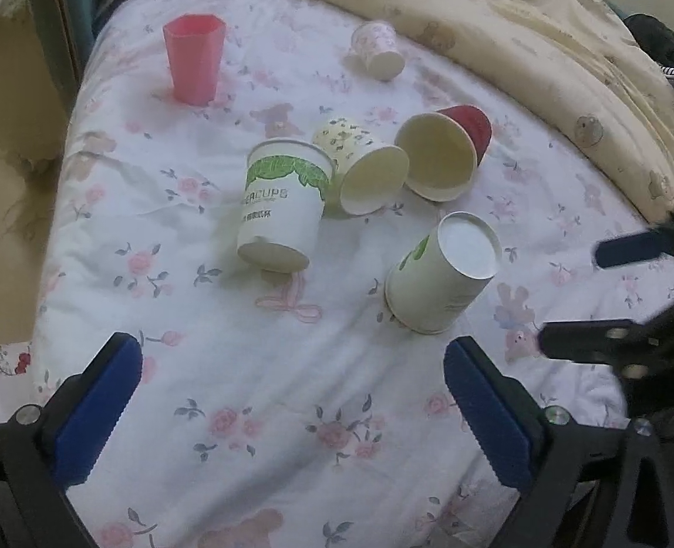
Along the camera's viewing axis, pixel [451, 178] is 33 centimeters out.
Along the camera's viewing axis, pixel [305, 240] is 24 centimeters out.
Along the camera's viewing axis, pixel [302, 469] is 20 centimeters out.
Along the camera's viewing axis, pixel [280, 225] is 23 centimeters out.
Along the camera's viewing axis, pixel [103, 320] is 21 centimeters out.
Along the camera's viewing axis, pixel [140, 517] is 15 centimeters out.
